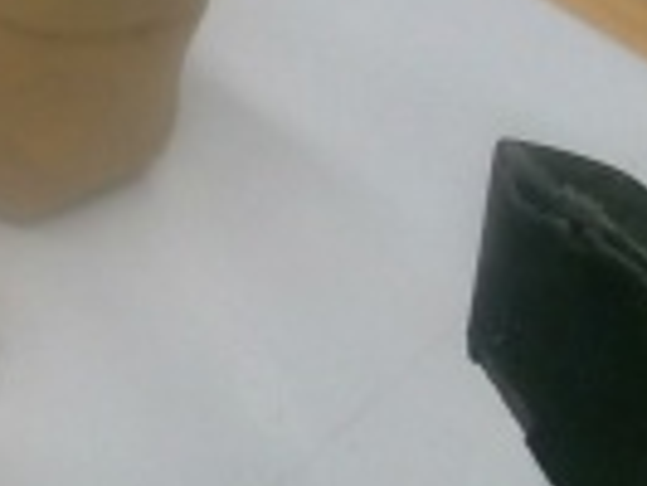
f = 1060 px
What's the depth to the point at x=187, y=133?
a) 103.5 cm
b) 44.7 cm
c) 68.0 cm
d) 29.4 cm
d) 29.4 cm
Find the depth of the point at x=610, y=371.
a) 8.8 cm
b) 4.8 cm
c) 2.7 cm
a) 8.8 cm
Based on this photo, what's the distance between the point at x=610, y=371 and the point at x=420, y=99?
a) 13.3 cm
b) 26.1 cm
b) 26.1 cm
